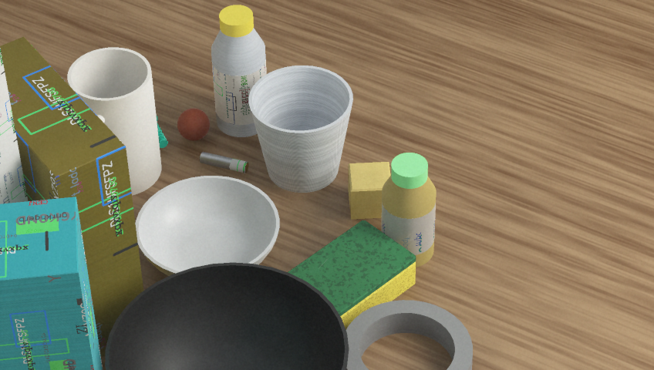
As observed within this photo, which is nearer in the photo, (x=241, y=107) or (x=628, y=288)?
(x=628, y=288)

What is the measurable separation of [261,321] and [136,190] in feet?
0.720

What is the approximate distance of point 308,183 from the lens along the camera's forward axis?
1547mm

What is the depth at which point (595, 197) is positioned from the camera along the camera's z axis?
1547mm

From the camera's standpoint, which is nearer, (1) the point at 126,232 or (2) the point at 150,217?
(1) the point at 126,232

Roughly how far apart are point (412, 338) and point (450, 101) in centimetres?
30.2

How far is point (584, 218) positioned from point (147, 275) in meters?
0.382

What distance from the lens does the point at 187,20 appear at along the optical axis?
1.742 metres

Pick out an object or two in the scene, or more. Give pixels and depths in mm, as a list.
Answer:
- bowl (207, 224): 1523 mm

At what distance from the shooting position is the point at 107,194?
131.3cm

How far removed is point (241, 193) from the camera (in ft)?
4.993

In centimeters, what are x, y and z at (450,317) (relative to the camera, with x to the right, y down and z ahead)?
(10.0, 10.7, 141.3)

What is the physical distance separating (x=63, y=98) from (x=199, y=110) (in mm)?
276

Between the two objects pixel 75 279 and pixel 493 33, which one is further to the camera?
pixel 493 33

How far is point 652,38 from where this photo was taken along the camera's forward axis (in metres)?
1.710

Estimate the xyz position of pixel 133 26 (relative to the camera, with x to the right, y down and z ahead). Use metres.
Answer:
(-0.191, -0.157, 1.736)

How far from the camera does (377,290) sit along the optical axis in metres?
1.432

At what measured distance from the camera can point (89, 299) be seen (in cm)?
128.5
